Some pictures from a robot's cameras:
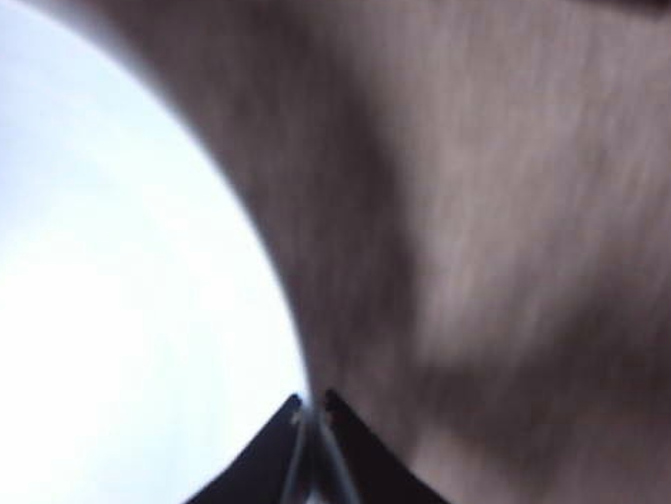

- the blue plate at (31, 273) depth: 0.171 m
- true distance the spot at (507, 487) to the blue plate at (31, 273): 0.130 m
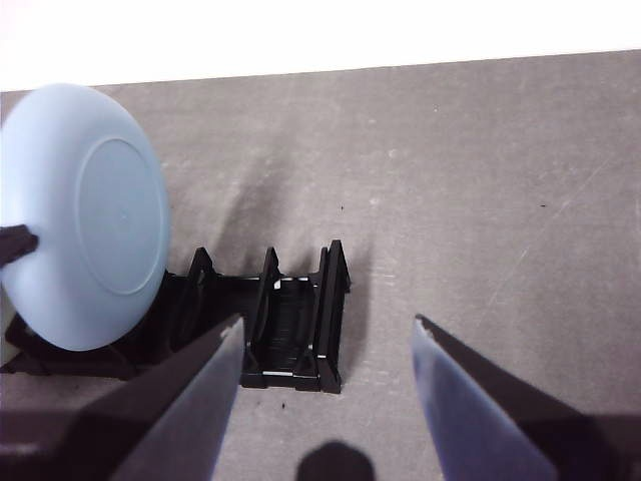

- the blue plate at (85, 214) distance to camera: 0.307 m
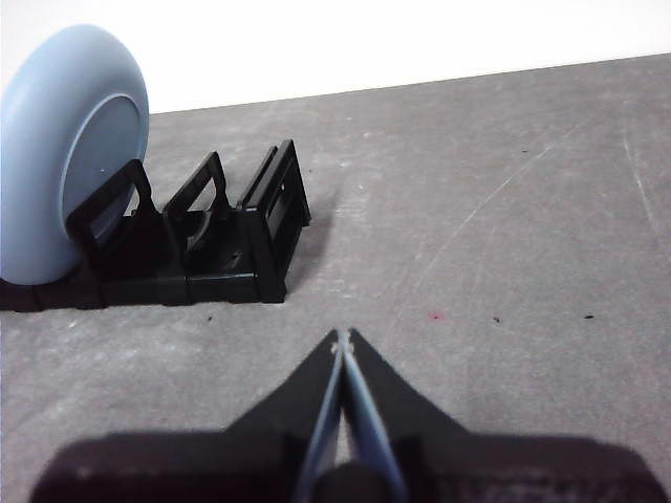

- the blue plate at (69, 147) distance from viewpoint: 0.301 m
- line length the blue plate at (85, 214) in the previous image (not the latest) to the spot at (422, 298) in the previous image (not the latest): 0.307 m
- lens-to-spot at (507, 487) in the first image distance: 0.123 m
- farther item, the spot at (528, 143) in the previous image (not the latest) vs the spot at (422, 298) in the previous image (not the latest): the spot at (528, 143) in the previous image (not the latest)
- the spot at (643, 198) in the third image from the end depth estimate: 0.114 m
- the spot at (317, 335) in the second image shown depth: 0.366 m
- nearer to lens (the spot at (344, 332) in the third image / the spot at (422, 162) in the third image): the spot at (344, 332) in the third image
